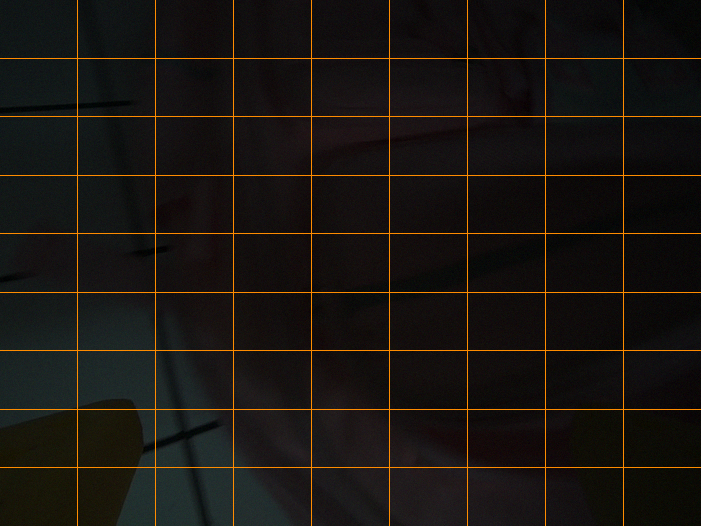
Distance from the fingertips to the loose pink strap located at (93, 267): 19 centimeters.
